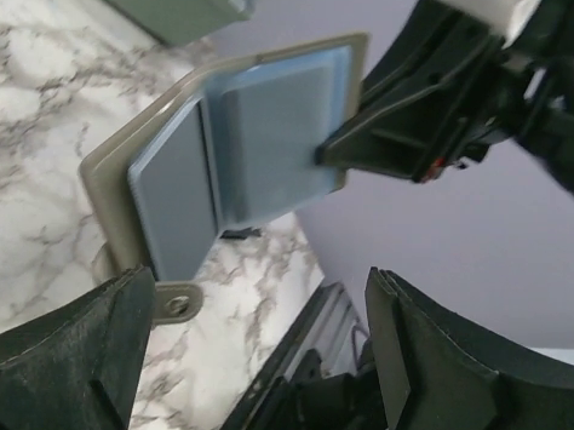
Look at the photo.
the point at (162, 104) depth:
0.19 m
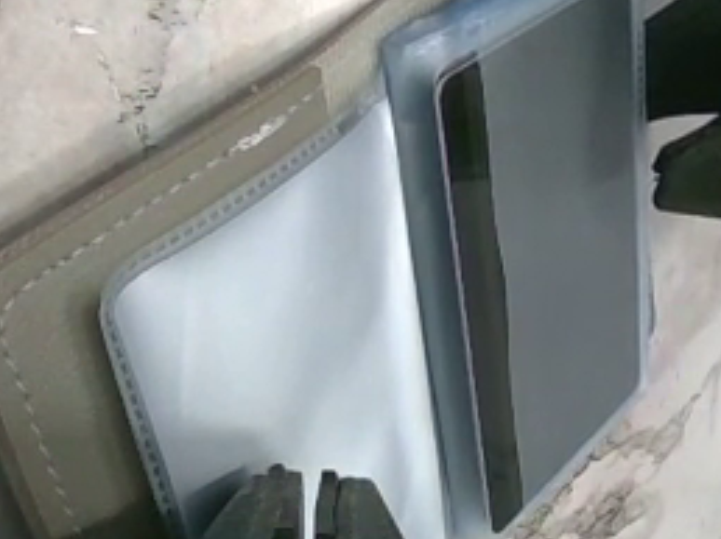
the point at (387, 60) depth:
0.16 m
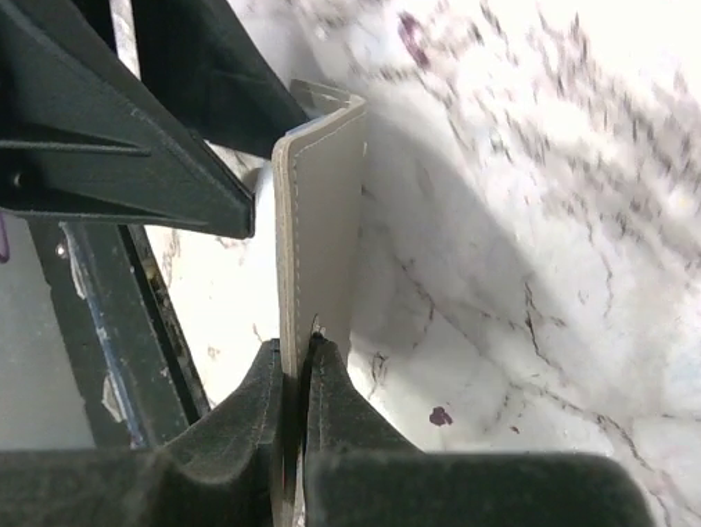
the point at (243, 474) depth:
0.07 m
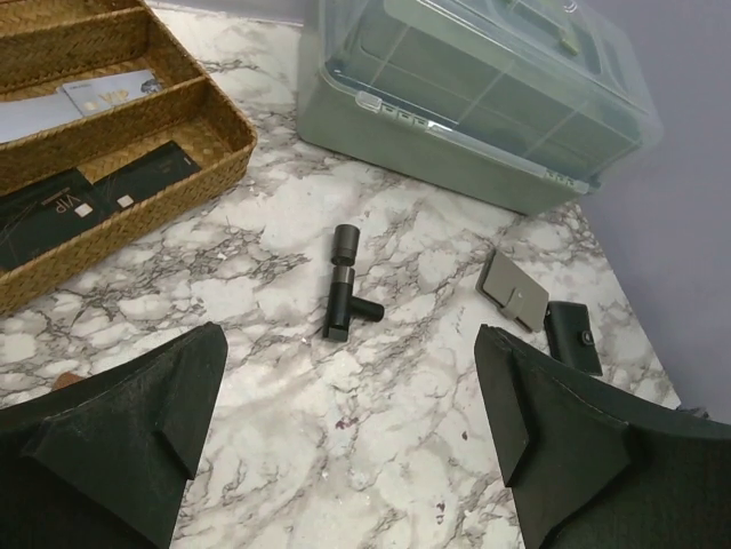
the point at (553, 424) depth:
0.09 m
